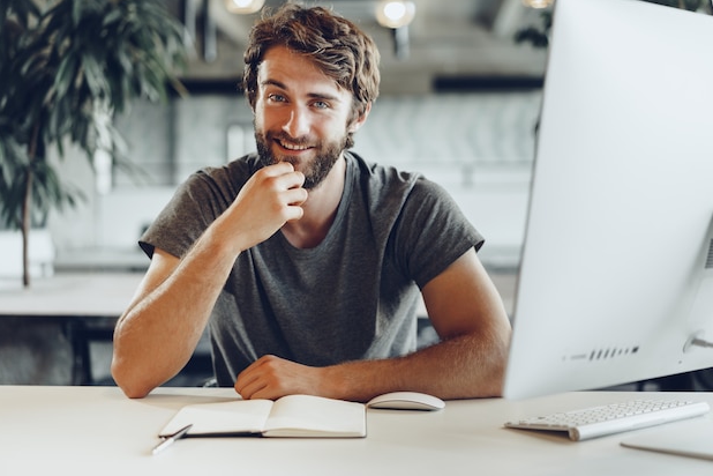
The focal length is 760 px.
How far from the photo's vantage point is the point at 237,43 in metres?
8.29

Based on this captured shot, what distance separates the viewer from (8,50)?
2.87 metres

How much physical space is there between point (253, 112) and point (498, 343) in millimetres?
733

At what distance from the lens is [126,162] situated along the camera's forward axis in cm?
305

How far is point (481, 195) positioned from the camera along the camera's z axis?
8380mm

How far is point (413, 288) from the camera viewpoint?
1.59m

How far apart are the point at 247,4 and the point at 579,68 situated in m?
3.76

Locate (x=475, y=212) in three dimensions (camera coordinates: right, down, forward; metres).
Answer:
(1.33, -0.29, 8.39)

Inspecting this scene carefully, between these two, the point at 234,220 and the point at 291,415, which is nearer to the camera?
the point at 291,415

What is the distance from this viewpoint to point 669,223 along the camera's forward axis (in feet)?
2.68

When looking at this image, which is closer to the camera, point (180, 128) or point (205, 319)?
point (205, 319)

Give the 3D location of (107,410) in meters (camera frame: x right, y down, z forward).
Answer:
(-0.37, 0.26, 1.13)

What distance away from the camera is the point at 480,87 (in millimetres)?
8592

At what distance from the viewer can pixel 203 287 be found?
1.31 metres

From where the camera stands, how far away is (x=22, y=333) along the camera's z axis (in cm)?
244

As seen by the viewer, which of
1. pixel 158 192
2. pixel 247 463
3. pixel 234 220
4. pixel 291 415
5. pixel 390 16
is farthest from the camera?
pixel 158 192

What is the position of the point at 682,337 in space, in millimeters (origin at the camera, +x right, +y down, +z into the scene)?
(389, 119, 903)

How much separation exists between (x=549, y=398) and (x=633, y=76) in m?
0.62

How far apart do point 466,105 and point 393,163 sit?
42.4 inches

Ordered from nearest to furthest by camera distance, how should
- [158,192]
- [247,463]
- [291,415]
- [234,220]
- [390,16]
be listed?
[247,463], [291,415], [234,220], [390,16], [158,192]

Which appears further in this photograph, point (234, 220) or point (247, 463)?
point (234, 220)

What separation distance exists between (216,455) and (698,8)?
7.29ft

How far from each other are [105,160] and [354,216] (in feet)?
21.9
